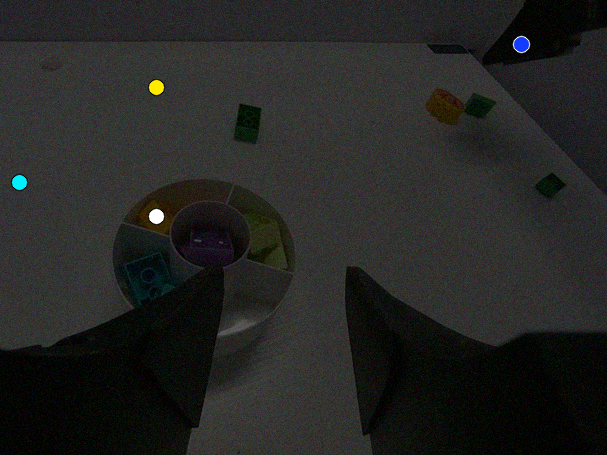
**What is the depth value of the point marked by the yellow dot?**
52.2 cm

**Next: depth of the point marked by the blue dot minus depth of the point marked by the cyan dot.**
9.1 cm

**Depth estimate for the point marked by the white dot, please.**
31.6 cm

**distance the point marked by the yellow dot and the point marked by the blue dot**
49.7 cm

